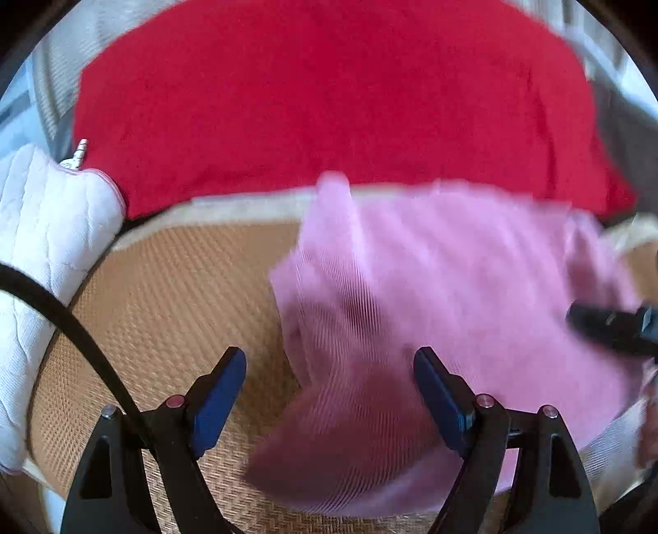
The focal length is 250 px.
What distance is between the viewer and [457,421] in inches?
2.48

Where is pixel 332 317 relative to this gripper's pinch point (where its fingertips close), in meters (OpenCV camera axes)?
(0.003, -0.016, 0.002)

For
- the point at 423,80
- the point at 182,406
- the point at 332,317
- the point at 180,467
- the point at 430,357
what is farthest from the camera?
the point at 423,80

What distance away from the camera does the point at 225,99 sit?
0.273 m

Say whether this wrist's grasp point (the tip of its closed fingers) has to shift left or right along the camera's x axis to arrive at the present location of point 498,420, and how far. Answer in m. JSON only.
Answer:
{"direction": "right", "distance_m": 0.052}

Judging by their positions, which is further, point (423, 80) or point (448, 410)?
point (423, 80)

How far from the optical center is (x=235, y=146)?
29.2 cm

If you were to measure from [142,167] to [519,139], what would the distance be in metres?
0.596

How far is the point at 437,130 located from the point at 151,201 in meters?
0.425

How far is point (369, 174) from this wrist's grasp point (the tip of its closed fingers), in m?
0.248

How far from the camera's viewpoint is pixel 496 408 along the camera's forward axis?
2.37 inches

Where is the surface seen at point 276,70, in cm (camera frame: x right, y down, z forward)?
(-7.6, -31.1, 26.7)

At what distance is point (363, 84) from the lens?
10.75 inches

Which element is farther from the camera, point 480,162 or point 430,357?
point 480,162

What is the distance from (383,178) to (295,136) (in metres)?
0.129

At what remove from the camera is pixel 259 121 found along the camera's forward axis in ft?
0.939

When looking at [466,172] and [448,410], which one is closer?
[448,410]

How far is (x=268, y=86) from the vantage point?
27.4cm

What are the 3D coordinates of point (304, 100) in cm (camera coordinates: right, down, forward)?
(-3.2, -25.2, 28.1)

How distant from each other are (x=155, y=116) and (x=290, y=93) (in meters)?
0.226

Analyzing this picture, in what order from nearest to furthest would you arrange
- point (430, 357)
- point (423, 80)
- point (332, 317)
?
point (430, 357)
point (332, 317)
point (423, 80)

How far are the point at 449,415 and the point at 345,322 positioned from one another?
7.3 centimetres

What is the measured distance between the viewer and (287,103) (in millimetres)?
282

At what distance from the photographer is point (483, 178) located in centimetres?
28.9

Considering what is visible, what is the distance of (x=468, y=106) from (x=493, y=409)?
39.8cm

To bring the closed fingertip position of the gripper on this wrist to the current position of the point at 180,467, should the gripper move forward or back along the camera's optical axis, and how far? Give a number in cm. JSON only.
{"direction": "back", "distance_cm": 9.0}

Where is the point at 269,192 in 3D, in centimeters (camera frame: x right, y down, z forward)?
(-7.4, -11.3, 29.9)
